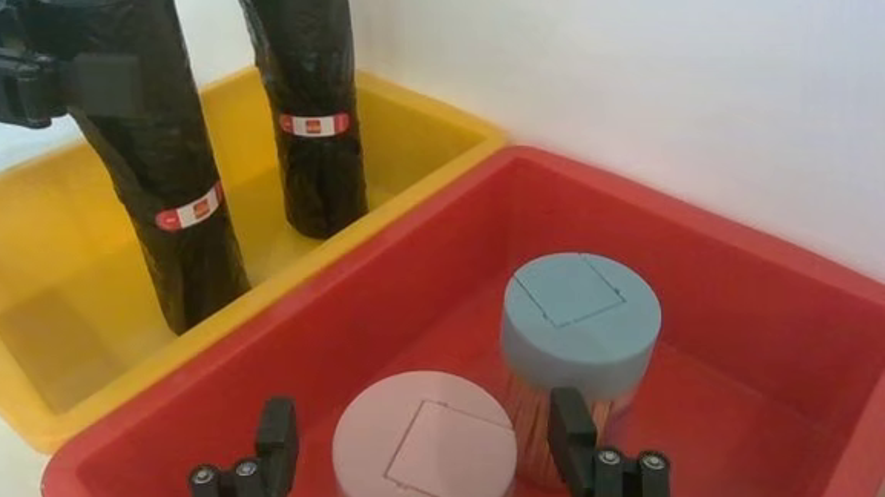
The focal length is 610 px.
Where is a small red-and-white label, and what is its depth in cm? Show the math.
Pixel: (174, 218)
Edges: (160, 227), (221, 195)
Span in the image = sqrt((221 - 160)^2 + (227 - 195)^2) = 69 px
Actual span ≈ 2.9 cm
Distance = focal length * actual span / span in the image = 610 * 2.9 / 69 = 25.6 cm
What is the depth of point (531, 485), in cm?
22.7
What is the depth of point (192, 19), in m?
0.458
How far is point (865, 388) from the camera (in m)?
0.185
